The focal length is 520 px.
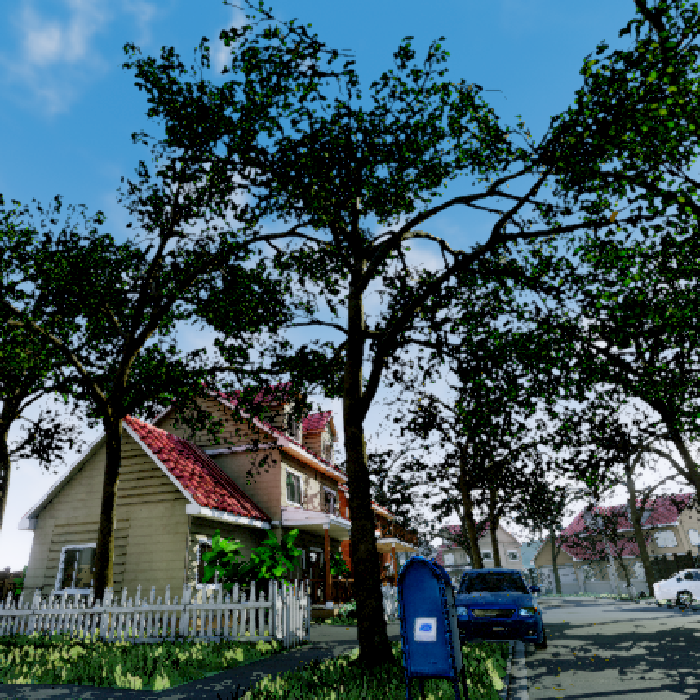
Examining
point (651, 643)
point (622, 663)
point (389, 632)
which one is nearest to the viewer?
point (622, 663)

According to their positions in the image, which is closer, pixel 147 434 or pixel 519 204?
pixel 519 204

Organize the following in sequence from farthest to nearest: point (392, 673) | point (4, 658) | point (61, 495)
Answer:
point (61, 495) > point (4, 658) > point (392, 673)

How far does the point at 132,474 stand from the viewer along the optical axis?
56.4 ft

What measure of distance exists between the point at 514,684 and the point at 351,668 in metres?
2.07

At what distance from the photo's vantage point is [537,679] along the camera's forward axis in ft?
24.6

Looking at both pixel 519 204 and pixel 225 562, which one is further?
pixel 225 562

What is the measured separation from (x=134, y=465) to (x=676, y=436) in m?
23.3

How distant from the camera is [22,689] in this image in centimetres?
668

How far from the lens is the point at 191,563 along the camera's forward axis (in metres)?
15.7

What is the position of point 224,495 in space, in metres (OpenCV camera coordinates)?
(-4.51, 5.03, 18.44)

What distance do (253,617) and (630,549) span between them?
213 ft

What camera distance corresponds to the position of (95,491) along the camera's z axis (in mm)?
17309

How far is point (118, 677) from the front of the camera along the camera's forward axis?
6.97 meters

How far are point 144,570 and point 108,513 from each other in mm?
3088

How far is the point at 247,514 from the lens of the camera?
18704 mm

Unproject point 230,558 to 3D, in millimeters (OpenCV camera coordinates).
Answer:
(-2959, 5002, 12845)

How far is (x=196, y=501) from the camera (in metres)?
15.9

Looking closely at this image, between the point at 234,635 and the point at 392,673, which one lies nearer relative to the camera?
the point at 392,673

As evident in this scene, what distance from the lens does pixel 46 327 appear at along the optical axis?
10.4 metres

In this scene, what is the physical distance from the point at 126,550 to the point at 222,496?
135 inches

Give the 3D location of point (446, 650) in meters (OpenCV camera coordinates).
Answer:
(0.76, 2.46, 4.61)

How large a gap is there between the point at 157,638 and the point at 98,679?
437 cm
